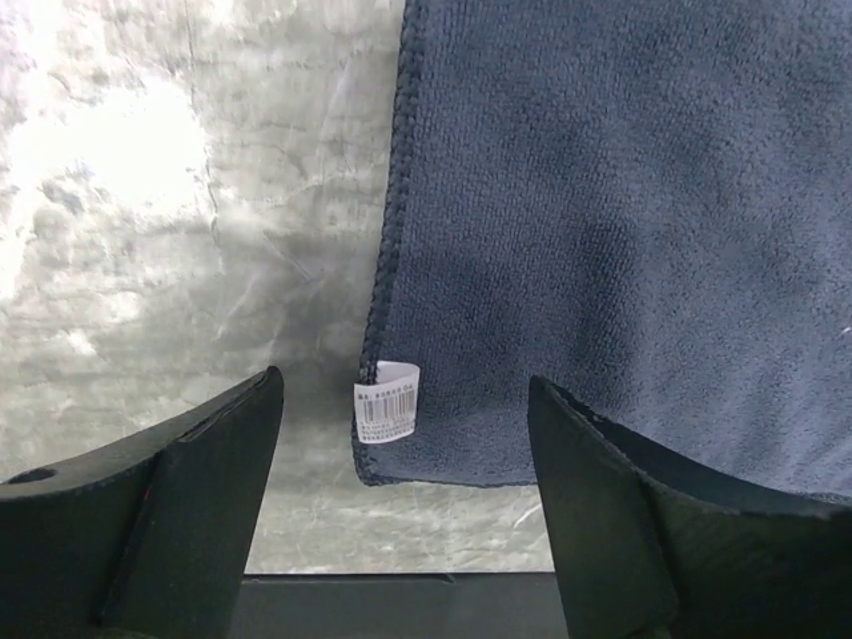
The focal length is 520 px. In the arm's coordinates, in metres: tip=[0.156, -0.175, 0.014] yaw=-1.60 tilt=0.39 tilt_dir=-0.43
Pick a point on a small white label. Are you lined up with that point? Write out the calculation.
Small white label: pixel (386, 406)
Spot straight below the gripper: (401, 374)
Offset right in the image ~ -0.005 m
Offset up in the image ~ -0.010 m
Image right, in the arm's axes = (cos(yaw), sin(yaw)) = (cos(-1.60), sin(-1.60)) = (-0.029, -1.000)
Image up, in the arm's axes = (-sin(yaw), cos(yaw)) = (1.000, -0.029)
Move = offset right * image right + offset up * image up = -0.005 * (-0.029, -1.000) + (-0.010) * (1.000, -0.029) = (-0.010, 0.005) m
New position = tip + move = (0.156, -0.175) + (-0.010, 0.005) = (0.146, -0.170) m
Length of the move = sqrt((-0.010)**2 + 0.005**2) = 0.011 m
Lined up (within 0.02 m)? 0.011 < 0.02, so yes
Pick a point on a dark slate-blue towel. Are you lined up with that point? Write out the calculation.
Dark slate-blue towel: pixel (619, 212)
Spot straight below the gripper: (401, 374)
Offset right in the image ~ 0.056 m
Offset up in the image ~ 0.049 m
Image right, in the arm's axes = (cos(yaw), sin(yaw)) = (cos(-1.60), sin(-1.60)) = (-0.029, -1.000)
Image up, in the arm's axes = (-sin(yaw), cos(yaw)) = (1.000, -0.029)
Move = offset right * image right + offset up * image up = 0.056 * (-0.029, -1.000) + 0.049 * (1.000, -0.029) = (0.047, -0.057) m
New position = tip + move = (0.156, -0.175) + (0.047, -0.057) = (0.203, -0.232) m
Length of the move = sqrt(0.047**2 + (-0.057)**2) = 0.074 m
Lined up (within 0.02 m)? 0.074 >= 0.02, so no
